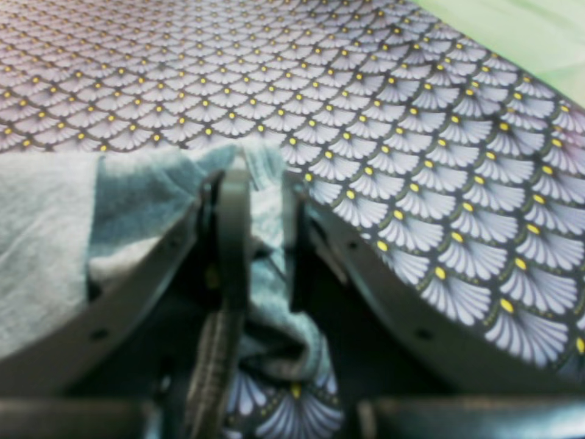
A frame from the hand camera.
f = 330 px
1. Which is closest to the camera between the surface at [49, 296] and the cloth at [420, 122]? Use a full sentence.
Of the surface at [49, 296] and the cloth at [420, 122], the one in front from the camera's view is the surface at [49, 296].
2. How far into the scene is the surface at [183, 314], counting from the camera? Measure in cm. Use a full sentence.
Along the camera's viewing axis, the surface at [183, 314] is 7.7 centimetres out.
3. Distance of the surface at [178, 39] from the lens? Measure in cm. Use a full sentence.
The distance from the camera to the surface at [178, 39] is 35.6 centimetres.
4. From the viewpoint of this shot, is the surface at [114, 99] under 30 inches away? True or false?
True
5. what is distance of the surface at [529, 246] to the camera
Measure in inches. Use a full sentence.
From where the picture was taken, the surface at [529, 246] is about 7.0 inches away.
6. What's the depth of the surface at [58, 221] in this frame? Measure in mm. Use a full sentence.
The z-distance from the camera to the surface at [58, 221] is 137 millimetres.
